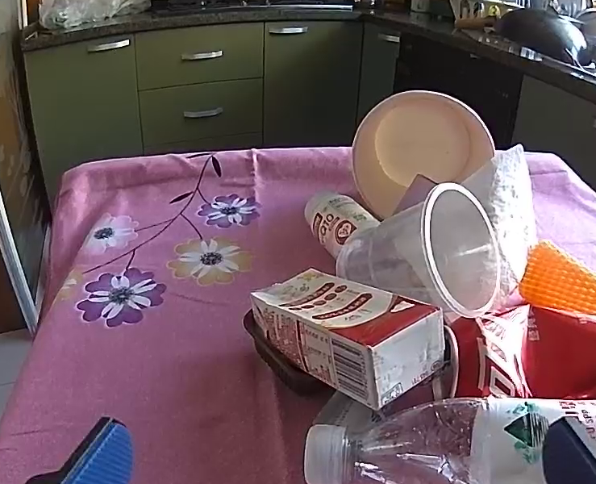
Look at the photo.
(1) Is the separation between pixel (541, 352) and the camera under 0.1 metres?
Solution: Nope
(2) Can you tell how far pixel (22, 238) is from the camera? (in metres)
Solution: Maybe 1.355 metres.
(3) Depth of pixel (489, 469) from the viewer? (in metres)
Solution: That's 0.191 metres.
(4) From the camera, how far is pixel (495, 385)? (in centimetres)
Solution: Estimated at 23.9 centimetres.
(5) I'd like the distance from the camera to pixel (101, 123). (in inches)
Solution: 65.4 inches from the camera.
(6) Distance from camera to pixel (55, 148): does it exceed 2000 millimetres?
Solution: Nope
